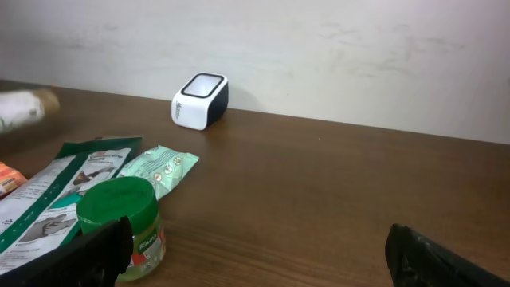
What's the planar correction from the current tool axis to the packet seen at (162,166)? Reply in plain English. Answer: You'd move 12.5 centimetres left and 10.5 centimetres down.
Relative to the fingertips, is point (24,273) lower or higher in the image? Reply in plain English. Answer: In the image, point (24,273) appears lower than the fingertips.
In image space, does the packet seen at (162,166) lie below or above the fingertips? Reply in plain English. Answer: The packet seen at (162,166) appears above the fingertips in the picture.
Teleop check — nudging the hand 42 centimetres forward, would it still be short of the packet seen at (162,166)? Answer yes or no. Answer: No
